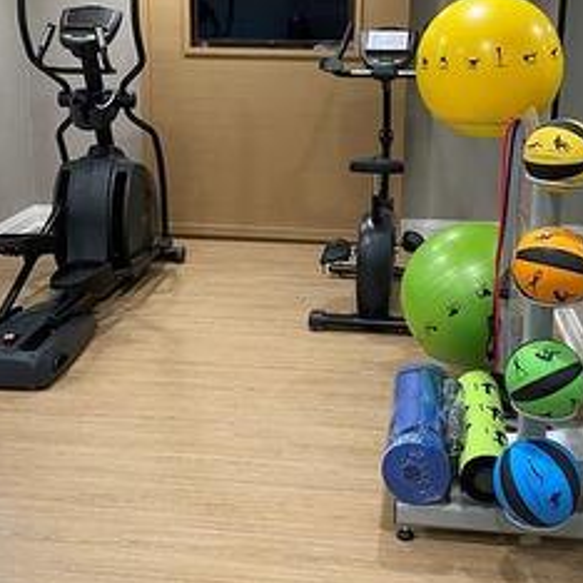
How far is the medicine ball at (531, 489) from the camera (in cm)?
243.8
